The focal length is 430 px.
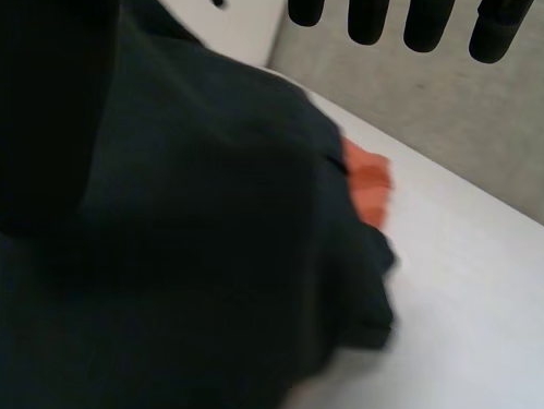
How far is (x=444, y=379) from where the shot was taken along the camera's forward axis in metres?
0.269

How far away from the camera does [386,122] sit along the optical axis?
0.768 meters

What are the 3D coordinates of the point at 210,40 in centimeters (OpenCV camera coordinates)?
(-11.6, -31.2, 81.4)

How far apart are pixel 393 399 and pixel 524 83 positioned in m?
0.544

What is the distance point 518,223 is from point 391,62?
1.141 ft

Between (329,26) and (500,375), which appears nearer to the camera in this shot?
(500,375)

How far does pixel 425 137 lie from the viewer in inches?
28.29

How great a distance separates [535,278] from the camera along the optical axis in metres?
0.436

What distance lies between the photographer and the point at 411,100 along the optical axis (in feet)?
2.387

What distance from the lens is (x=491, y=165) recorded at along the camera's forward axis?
64.8 cm

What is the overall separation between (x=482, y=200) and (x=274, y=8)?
56.1 centimetres

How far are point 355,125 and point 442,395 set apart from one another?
0.561m

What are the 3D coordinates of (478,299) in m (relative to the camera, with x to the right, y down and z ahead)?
(0.177, 0.081, 0.362)

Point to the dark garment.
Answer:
(182, 296)

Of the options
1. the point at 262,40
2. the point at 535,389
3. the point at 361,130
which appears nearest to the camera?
the point at 535,389

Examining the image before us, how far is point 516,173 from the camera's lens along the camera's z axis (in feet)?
2.048

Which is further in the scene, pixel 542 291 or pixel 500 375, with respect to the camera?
pixel 542 291

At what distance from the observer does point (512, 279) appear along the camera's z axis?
418mm
